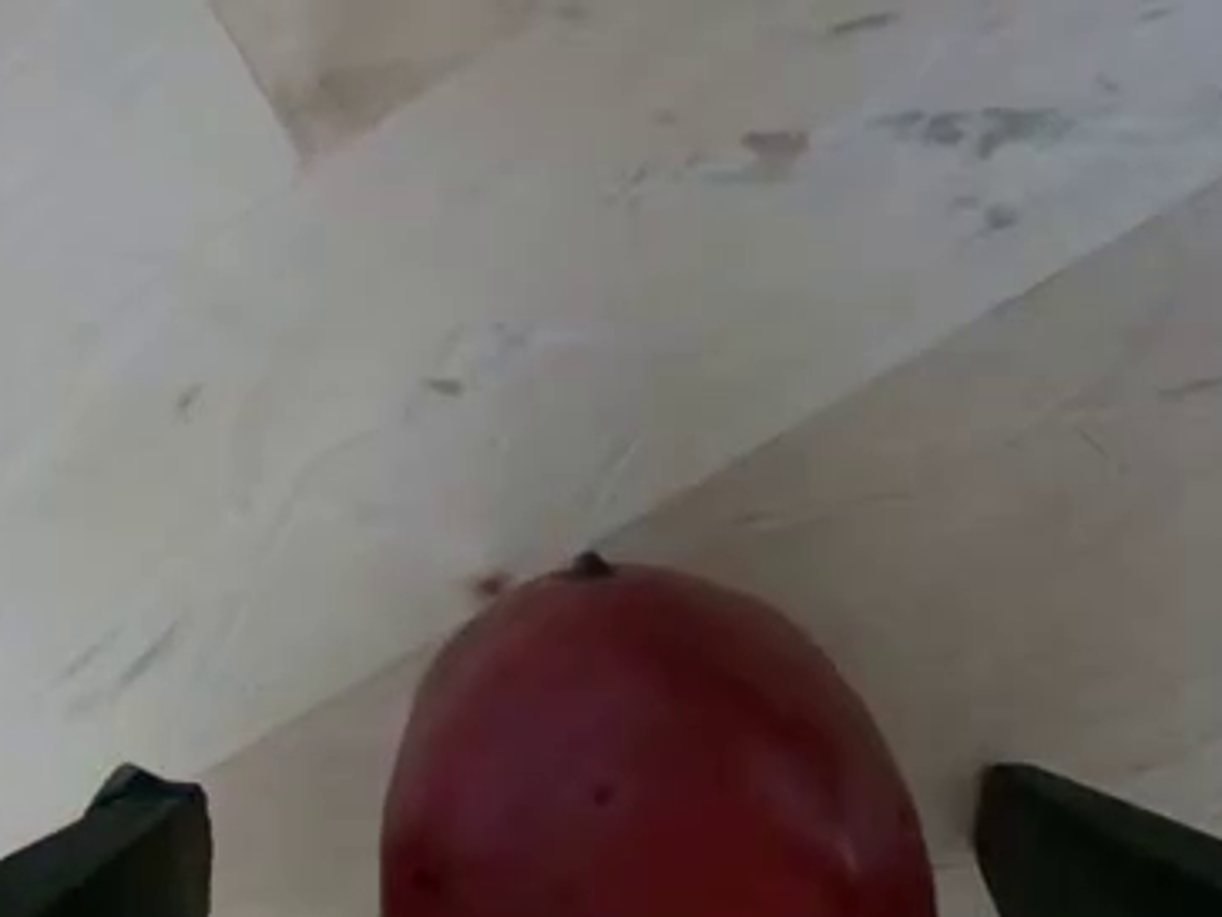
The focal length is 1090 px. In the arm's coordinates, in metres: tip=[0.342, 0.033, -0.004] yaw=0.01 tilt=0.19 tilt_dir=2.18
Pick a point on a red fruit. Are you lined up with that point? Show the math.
Red fruit: at (663, 878)
Going straight down, the gripper lands at: (595, 806)
Error right in the picture ≈ 0.005 m
Error up in the picture ≈ 0.010 m, after correcting for the viewing angle (in raw pixels, the point is below the landing spot)
Picture right, in the arm's axes = (cos(yaw), sin(yaw)) = (cos(0.01), sin(0.01)) = (1.000, 0.010)
Picture up, in the arm's axes = (-sin(yaw), cos(yaw)) = (-0.010, 1.000)
Move = error right × picture right + error up × picture up = 0.005 × (1.000, 0.010) + 0.010 × (-0.010, 1.000) = (0.005, 0.010) m
New position = tip + move = (0.342, 0.033) + (0.005, 0.010) = (0.347, 0.043) m
Length of the move = √(0.005² + 0.010²) = 0.011 m
Lined up (within 0.02 m)? 0.011 < 0.02, so yes
